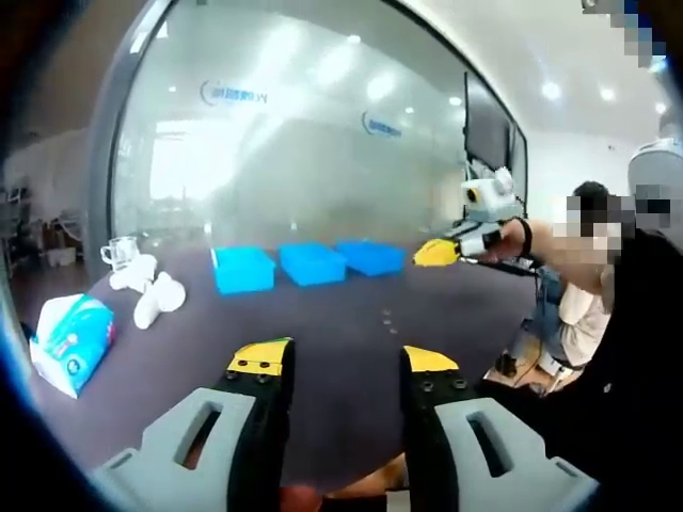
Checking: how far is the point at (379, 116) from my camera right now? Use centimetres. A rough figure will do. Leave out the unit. 89
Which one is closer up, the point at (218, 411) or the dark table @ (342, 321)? point at (218, 411)
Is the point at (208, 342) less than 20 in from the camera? yes
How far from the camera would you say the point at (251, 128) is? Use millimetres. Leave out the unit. 616
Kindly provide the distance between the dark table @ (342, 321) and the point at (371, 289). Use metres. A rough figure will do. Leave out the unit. 0.15
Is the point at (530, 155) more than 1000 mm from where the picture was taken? yes
